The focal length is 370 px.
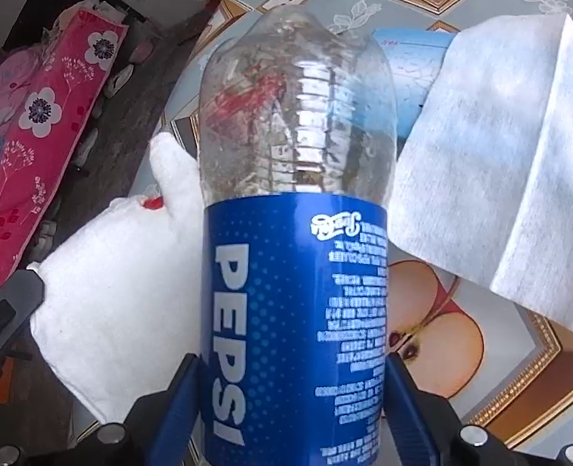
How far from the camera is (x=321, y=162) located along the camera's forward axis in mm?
99

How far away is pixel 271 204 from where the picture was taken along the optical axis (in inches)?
3.75

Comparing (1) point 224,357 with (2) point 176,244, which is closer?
(1) point 224,357

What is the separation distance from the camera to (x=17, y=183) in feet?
4.772

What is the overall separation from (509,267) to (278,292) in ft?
0.265

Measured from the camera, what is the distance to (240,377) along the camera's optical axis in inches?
3.56

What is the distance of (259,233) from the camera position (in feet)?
0.310

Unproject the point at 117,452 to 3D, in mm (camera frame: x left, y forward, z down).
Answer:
(37, 65, 47)

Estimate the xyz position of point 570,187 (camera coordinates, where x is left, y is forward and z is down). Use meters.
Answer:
(-0.098, 0.102, -0.019)

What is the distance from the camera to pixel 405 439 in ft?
0.272

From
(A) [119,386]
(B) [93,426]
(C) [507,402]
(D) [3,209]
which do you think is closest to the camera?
(C) [507,402]

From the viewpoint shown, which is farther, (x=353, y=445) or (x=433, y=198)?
(x=433, y=198)

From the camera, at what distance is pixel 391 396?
3.88 inches

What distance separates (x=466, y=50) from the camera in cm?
14.3

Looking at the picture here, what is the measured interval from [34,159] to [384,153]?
1.918 metres

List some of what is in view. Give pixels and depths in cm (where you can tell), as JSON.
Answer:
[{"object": "blue carton", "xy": [407, 65], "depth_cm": 16.0}, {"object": "empty clear Pepsi bottle", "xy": [296, 289]}]

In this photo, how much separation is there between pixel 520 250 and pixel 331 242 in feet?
0.232

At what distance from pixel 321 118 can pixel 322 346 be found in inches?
2.39
